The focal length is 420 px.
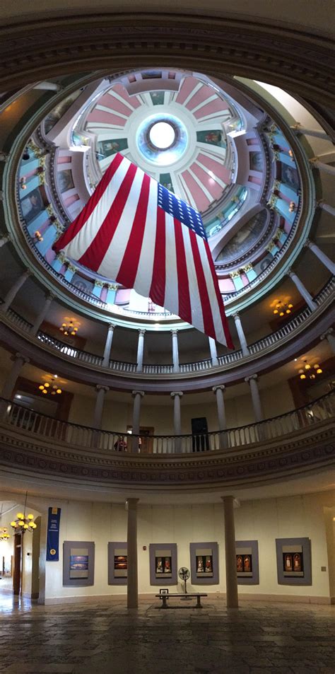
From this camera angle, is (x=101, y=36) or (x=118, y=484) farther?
(x=118, y=484)

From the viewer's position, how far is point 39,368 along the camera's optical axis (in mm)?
17516

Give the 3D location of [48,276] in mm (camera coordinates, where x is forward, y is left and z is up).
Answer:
(18406, 5158, 2633)

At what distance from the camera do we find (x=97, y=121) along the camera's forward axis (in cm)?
2225

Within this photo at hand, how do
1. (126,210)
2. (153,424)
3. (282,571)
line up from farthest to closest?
(153,424) > (282,571) > (126,210)

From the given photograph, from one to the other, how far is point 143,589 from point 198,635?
35.1 feet

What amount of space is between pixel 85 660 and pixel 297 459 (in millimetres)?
9383

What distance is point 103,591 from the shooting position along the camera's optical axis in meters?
17.7

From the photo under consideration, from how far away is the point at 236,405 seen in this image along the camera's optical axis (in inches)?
821

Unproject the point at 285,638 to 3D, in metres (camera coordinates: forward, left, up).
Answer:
(8.02, -2.24, -5.70)

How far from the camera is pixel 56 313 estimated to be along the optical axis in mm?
20047

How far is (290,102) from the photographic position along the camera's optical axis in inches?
511

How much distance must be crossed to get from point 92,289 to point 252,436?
11094mm

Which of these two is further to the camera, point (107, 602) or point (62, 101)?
point (107, 602)

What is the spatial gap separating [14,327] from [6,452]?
4849 millimetres

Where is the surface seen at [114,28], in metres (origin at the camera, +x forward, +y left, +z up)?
(4.06, 0.51, 2.95)

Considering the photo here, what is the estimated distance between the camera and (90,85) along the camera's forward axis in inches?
561

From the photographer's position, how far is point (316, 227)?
632 inches

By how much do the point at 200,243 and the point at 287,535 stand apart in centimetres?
1218

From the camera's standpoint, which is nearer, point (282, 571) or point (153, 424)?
point (282, 571)

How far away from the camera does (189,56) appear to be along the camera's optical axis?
14.8 ft

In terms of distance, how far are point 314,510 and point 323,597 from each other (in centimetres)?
291

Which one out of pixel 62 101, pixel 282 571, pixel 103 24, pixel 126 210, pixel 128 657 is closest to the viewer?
pixel 103 24
